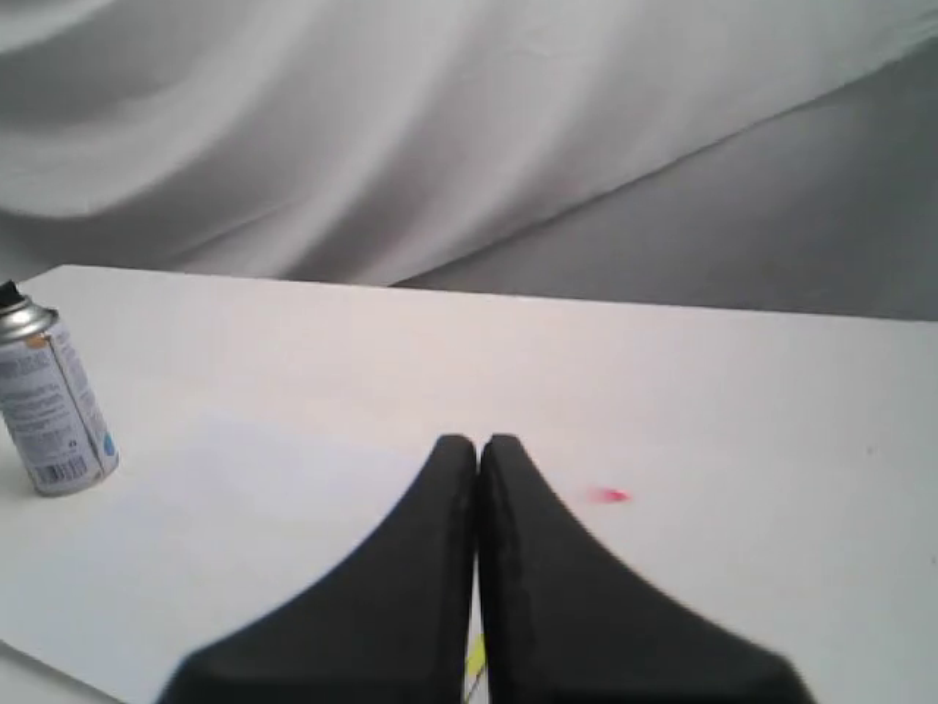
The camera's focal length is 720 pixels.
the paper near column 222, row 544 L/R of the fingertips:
left
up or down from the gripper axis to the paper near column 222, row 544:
down
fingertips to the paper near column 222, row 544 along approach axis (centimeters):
30.4
